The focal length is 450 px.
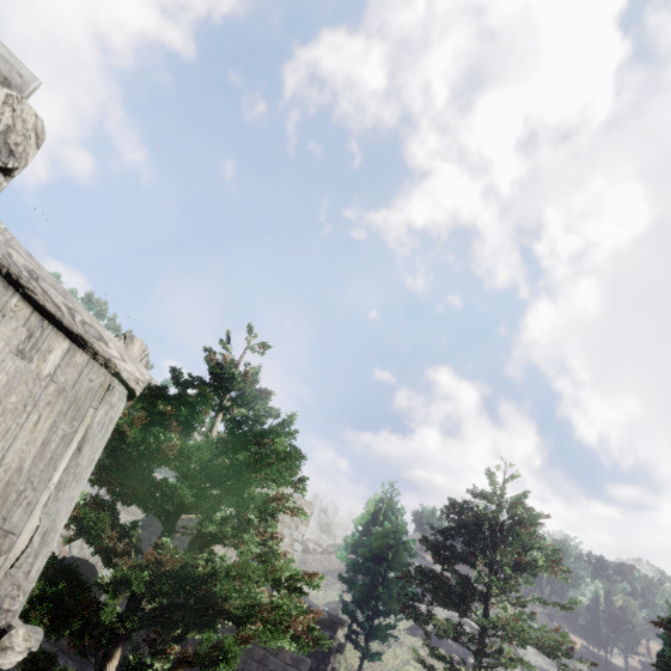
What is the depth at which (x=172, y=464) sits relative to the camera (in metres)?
6.65

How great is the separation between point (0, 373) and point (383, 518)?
36.6 metres

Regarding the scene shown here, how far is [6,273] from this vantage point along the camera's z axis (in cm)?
432

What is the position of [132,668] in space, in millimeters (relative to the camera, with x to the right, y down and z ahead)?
(-2582, 4238, 5635)

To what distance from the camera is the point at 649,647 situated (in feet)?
262

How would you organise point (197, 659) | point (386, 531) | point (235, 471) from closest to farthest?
1. point (197, 659)
2. point (235, 471)
3. point (386, 531)

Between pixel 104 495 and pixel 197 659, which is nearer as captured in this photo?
pixel 197 659

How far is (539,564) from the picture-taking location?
1569cm

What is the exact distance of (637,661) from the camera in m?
75.1

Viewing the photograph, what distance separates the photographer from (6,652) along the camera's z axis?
12.4ft

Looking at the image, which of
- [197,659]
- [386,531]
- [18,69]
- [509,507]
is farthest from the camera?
[386,531]

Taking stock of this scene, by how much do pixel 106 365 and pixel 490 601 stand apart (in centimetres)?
1724

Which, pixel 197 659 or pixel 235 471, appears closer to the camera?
pixel 197 659

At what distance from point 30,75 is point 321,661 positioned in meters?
21.1

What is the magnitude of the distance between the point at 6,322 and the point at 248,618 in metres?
4.99

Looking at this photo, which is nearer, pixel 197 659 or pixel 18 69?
pixel 18 69

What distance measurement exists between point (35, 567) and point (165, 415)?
12.4ft

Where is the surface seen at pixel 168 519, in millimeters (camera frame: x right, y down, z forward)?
(-2931, 3219, 7762)

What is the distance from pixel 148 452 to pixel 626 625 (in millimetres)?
72877

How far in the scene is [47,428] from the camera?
4366mm

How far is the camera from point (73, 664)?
17112 millimetres

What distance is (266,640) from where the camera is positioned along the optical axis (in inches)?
230

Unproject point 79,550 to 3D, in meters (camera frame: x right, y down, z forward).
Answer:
(-10.13, 8.50, 17.48)
